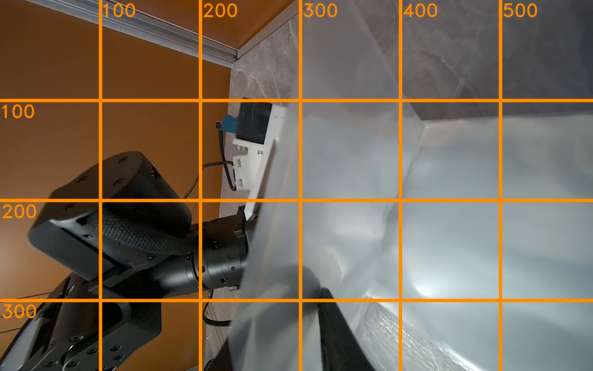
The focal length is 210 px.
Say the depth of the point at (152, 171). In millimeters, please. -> 144 mm
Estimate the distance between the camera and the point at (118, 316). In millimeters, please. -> 155 mm
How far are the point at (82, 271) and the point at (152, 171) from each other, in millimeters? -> 73 mm
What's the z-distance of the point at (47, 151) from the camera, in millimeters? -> 455 mm
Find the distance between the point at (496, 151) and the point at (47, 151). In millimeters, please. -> 735 mm
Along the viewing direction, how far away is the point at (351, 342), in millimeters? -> 65 mm
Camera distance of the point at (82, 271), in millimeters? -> 134 mm
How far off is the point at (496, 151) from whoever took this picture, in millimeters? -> 118 mm
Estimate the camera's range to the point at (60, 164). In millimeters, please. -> 469 mm
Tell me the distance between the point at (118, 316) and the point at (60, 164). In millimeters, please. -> 520 mm
